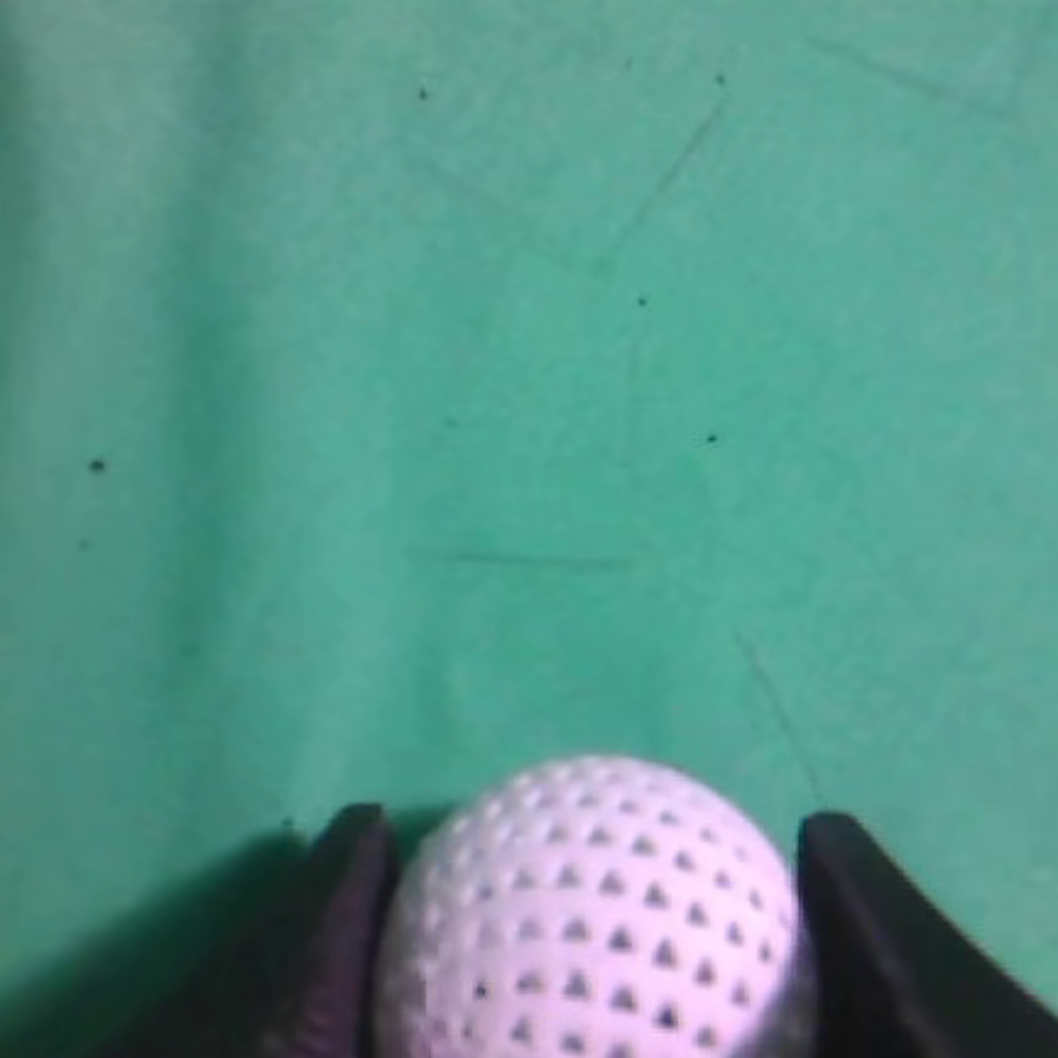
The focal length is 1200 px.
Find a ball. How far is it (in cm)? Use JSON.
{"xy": [596, 997], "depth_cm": 9.1}
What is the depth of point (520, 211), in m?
0.160
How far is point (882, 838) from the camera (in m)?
0.143
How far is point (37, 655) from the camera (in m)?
0.145
